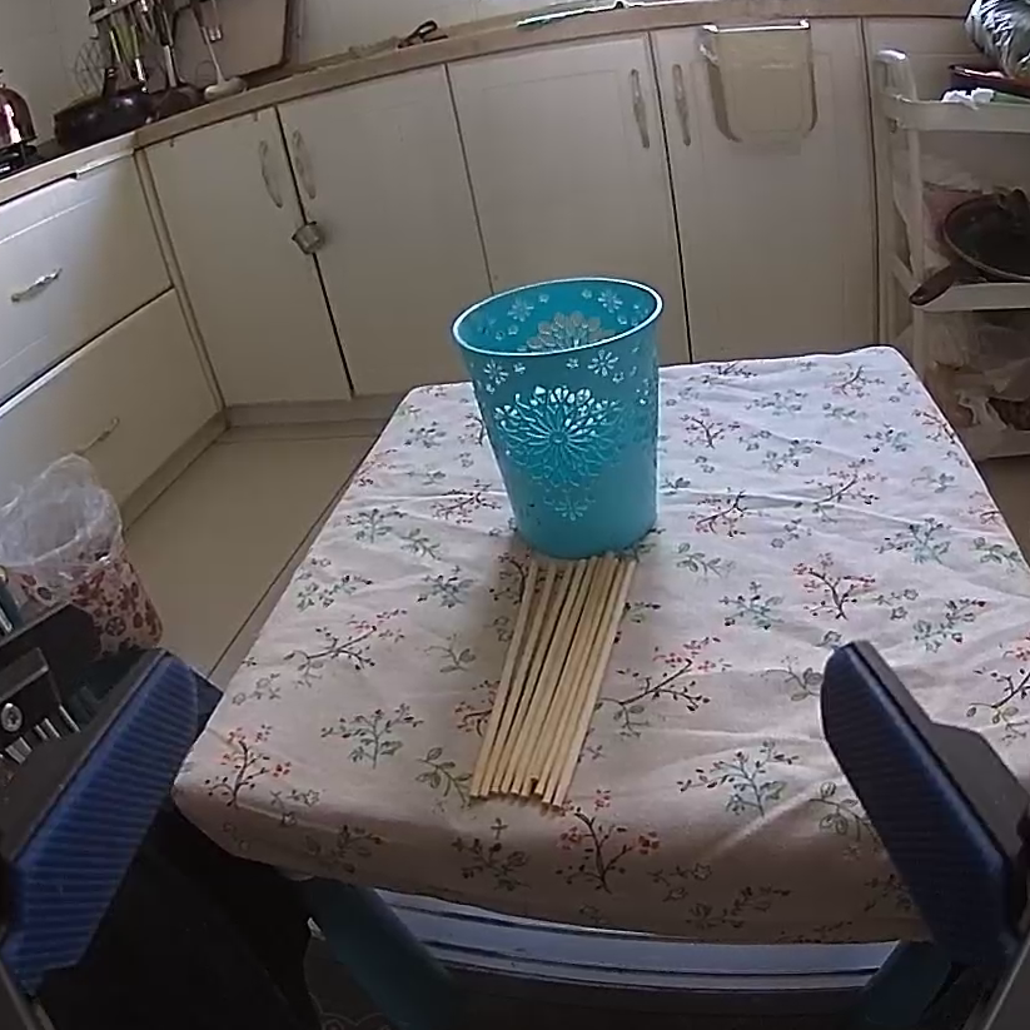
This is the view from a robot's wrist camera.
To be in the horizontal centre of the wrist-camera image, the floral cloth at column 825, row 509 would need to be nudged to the left.
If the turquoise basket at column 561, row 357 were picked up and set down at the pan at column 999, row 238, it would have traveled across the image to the right.
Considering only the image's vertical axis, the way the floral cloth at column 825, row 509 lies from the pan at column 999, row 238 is down.
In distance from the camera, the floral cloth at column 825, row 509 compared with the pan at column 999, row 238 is closer.
